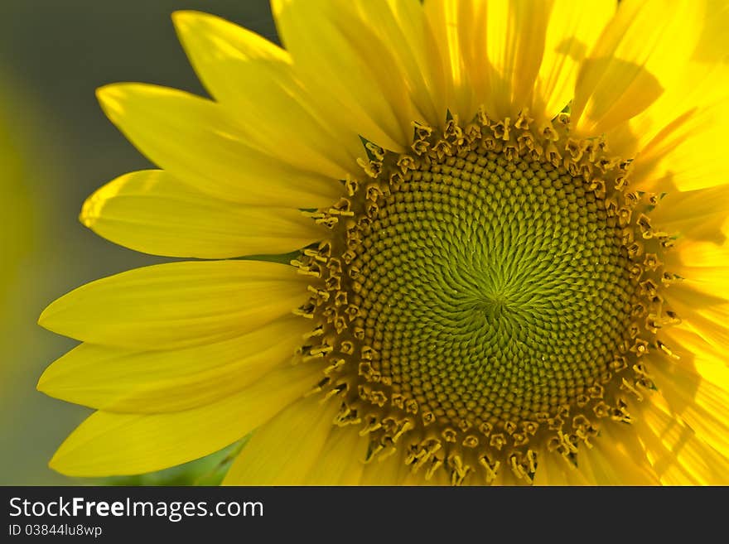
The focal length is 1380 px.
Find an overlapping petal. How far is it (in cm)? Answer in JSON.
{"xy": [176, 430], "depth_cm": 36.7}
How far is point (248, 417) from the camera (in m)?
0.38
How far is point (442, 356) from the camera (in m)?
0.37
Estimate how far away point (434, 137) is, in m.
0.37
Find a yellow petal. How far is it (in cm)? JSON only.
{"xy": [171, 370], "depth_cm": 36.5}
